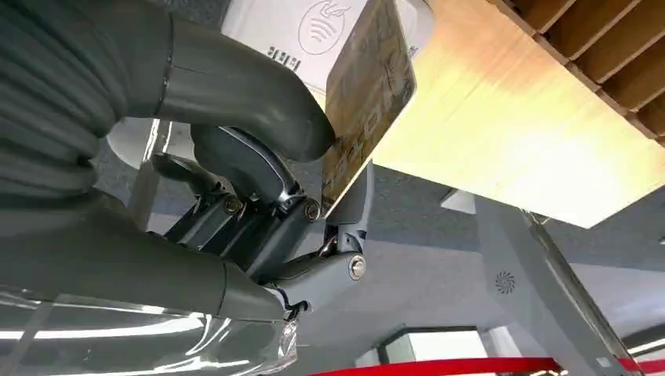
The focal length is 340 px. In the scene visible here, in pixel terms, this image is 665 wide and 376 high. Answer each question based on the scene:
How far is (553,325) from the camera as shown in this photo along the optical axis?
120.2 cm

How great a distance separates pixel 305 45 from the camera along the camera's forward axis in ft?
0.72

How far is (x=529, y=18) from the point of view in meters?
0.19

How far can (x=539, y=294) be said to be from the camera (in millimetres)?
1265

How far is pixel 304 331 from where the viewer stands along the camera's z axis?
295.2 cm

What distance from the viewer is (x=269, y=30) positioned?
207mm

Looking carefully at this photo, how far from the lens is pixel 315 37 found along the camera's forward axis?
217mm

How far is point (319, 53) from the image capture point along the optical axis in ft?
0.74

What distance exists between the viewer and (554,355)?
1182 mm
